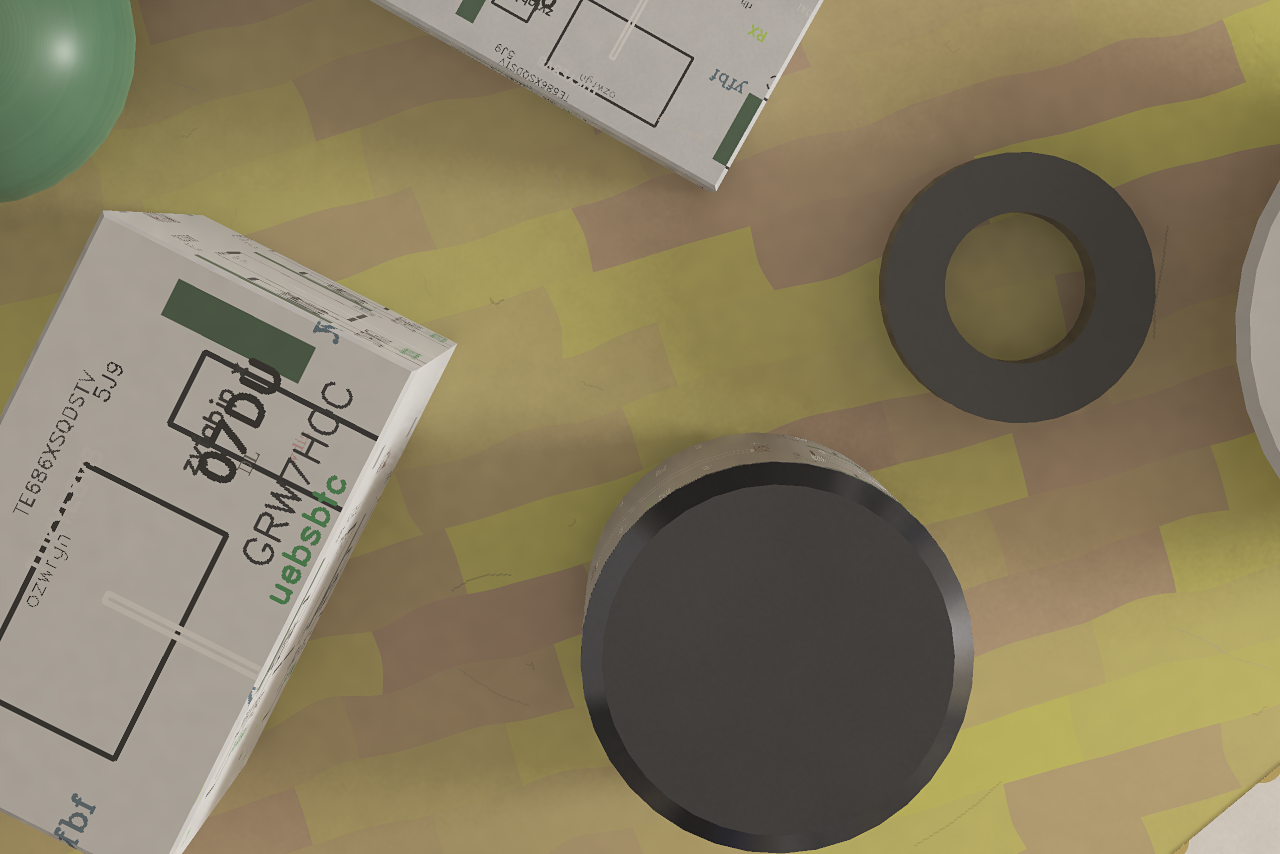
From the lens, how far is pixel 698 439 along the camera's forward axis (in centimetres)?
79.5

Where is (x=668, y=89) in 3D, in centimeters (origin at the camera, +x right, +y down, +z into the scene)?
(0.6, -6.9, 75.1)

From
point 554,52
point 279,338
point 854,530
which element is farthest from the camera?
point 554,52

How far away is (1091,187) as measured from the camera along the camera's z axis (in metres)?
0.773

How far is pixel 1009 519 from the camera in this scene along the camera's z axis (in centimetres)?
79.6

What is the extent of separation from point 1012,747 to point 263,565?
220mm

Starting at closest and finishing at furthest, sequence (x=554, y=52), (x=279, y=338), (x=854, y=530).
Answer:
(x=279, y=338), (x=854, y=530), (x=554, y=52)

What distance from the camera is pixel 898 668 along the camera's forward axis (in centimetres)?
68.7

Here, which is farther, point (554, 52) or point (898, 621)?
point (554, 52)

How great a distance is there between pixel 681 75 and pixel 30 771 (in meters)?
0.206

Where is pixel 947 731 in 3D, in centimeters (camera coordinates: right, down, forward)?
(5.8, 5.7, 68.9)

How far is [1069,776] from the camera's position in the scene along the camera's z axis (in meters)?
0.799

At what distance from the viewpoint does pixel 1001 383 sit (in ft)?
2.543

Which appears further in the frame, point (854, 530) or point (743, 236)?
point (743, 236)

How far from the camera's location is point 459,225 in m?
0.792

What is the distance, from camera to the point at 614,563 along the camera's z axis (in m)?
0.688

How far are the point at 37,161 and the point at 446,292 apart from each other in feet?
0.321

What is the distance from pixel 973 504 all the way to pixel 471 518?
0.357 ft

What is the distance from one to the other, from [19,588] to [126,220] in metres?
0.067

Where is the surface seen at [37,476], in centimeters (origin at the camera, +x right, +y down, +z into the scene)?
(-10.5, 0.9, 64.0)

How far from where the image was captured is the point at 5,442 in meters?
0.639

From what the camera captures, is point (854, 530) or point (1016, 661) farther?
point (1016, 661)

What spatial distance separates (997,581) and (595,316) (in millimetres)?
104
